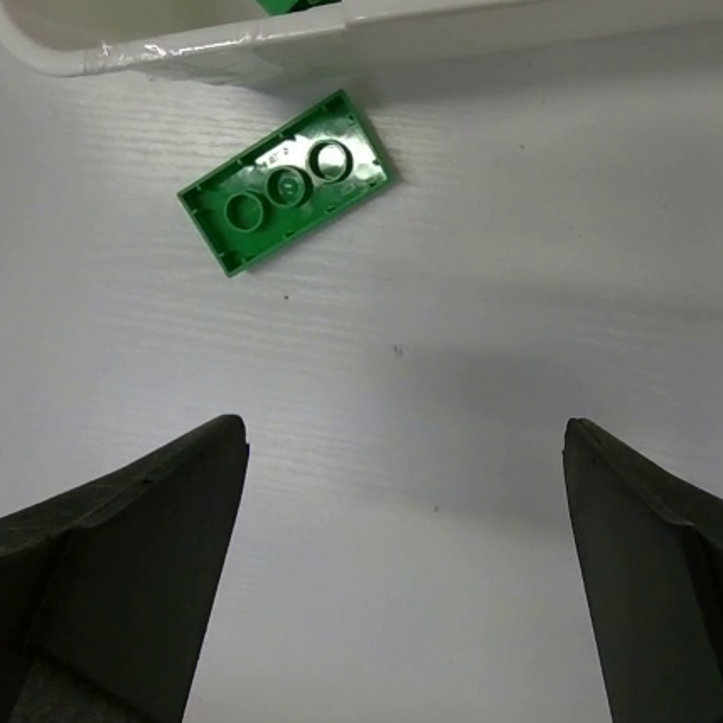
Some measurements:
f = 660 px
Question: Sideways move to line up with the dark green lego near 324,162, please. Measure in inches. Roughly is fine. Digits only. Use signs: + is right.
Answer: -1

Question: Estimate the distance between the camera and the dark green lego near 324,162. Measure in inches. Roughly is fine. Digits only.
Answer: 8

